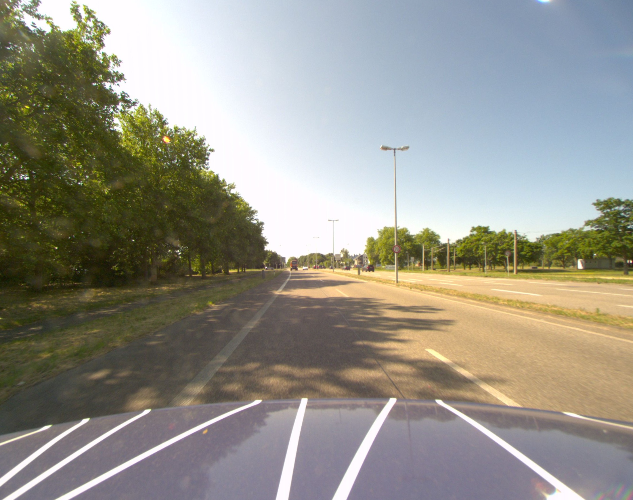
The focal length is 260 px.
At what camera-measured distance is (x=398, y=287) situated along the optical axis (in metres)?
17.0

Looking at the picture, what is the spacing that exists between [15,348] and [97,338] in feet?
5.84

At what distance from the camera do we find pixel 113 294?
18.6 metres

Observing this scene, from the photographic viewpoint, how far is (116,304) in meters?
13.5

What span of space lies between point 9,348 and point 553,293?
74.3ft

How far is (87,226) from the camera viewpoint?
11.9 m

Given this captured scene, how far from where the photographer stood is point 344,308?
987cm

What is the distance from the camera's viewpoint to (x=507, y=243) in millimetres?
55125

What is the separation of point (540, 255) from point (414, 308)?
84829 millimetres

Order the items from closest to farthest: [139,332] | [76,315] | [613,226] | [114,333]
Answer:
[139,332]
[114,333]
[76,315]
[613,226]

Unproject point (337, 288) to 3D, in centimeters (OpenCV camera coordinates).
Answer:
(140, 271, 1834)

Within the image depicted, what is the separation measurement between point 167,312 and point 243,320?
13.0ft

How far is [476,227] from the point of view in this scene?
6446 centimetres

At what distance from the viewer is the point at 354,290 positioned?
16.5 meters

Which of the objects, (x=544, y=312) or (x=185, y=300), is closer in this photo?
(x=544, y=312)

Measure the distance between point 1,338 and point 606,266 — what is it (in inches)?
4424

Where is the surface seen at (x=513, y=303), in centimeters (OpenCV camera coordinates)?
(821, 226, 1121)

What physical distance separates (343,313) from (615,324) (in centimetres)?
677

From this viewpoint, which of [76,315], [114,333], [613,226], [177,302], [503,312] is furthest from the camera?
[613,226]

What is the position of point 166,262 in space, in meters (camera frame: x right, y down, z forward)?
(-31.21, 2.64, 52.69)

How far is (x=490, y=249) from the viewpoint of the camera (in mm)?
56232

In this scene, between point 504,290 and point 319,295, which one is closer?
point 319,295

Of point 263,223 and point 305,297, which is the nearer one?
point 305,297
